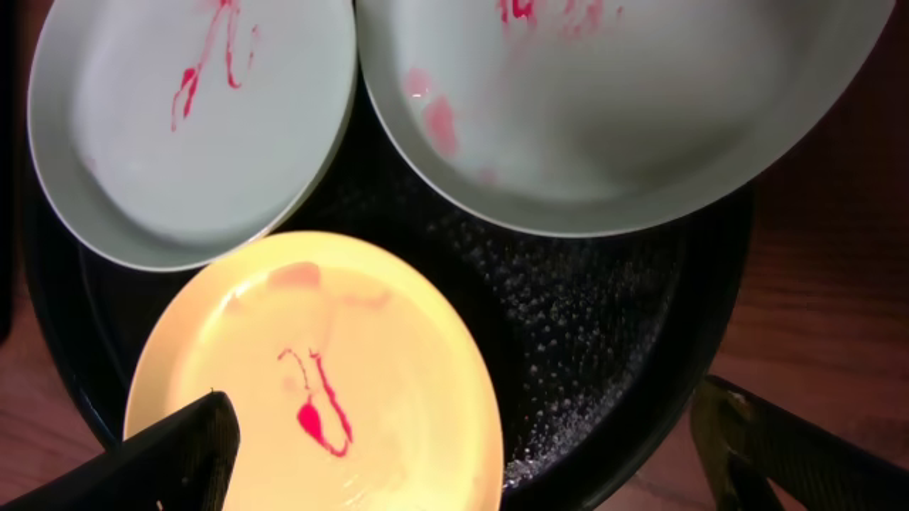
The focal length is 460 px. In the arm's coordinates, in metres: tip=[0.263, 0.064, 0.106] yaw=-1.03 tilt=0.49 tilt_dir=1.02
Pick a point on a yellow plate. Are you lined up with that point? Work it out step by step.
Yellow plate: at (307, 327)
Spot straight below the gripper: (512, 334)
Gap right in the picture ≈ -0.097 m
Gap up in the picture ≈ 0.000 m
Picture right, in the arm's axes = (cos(yaw), sin(yaw)) = (cos(-1.03), sin(-1.03)) = (0.515, -0.857)
Picture up, in the arm's axes = (-sin(yaw), cos(yaw)) = (0.857, 0.515)
Move = gap right * picture right + gap up * picture up = -0.097 * (0.515, -0.857) + 0.000 * (0.857, 0.515) = (-0.050, 0.083) m
Target = tip + move = (0.263, 0.064) + (-0.050, 0.083) = (0.213, 0.147) m
Distance to move = sqrt((-0.050)^2 + 0.083^2) = 0.097 m
Lined up (within 0.02 m)? 0.097 >= 0.02, so no
